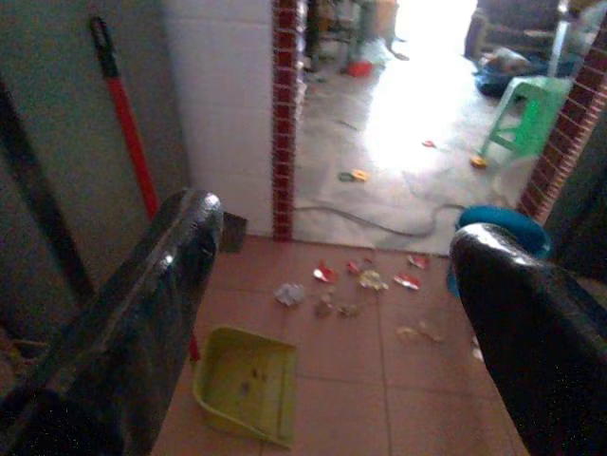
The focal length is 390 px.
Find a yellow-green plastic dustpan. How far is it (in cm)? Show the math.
Location: (245, 382)
Opposite edges: (194, 368), (296, 399)
Size in pixels = sqrt((296 - 194)^2 + (399 - 368)^2) = 107 px
Actual size ≈ 24.8 cm
Depth = focal length * actual size / size in pixels = 390 * 24.8 / 107 = 90.4 cm
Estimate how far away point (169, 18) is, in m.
1.030
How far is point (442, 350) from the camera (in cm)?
103.9
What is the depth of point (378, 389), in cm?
94.0
